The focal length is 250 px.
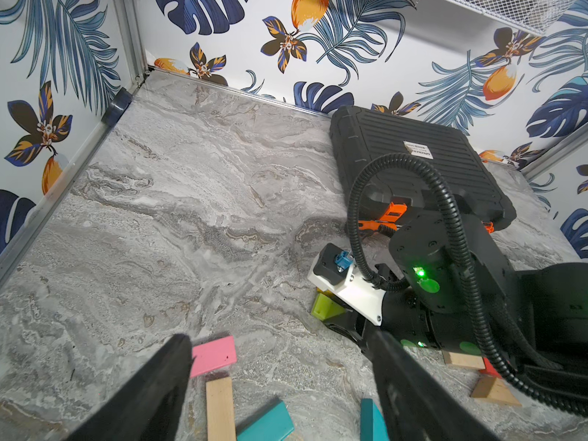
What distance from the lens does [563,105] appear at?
2.266 ft

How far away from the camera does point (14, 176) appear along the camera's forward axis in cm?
32.6

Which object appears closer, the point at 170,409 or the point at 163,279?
the point at 170,409

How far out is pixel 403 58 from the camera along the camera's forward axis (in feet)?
1.958

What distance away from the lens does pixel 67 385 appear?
0.861ft

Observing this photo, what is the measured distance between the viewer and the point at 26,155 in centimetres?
33.8

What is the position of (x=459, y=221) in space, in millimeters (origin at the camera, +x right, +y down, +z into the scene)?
(112, 0, 173)

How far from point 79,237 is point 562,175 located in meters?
1.181

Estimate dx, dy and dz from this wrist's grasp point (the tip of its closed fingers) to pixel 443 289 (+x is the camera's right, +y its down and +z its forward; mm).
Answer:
(121, 4, 103)

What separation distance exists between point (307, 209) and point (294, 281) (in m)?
0.142

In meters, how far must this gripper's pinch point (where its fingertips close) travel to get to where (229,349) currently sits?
0.251

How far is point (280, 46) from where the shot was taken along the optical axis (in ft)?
1.886

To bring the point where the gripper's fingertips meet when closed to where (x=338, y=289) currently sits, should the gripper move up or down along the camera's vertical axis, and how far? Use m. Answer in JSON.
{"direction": "down", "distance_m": 0.024}

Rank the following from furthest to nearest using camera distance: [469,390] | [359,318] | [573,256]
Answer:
[573,256], [469,390], [359,318]

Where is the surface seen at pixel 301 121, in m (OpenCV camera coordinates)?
(0.017, -0.242, 0.628)

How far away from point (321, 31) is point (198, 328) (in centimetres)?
61.3

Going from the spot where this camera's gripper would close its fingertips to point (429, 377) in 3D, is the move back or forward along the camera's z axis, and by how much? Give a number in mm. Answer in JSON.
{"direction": "back", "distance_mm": 23}

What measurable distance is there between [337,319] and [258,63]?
0.583m

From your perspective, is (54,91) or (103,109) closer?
(54,91)

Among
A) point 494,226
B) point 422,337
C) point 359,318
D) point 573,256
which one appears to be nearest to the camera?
point 422,337

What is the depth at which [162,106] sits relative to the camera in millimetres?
514

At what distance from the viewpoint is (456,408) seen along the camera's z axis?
0.211 ft

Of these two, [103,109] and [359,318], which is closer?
[359,318]

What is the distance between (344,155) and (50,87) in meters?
0.516

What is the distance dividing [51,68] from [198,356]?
1.466 ft

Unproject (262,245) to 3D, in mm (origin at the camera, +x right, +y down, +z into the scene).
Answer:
(-54, 38, 414)

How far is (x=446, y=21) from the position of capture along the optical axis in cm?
53.8
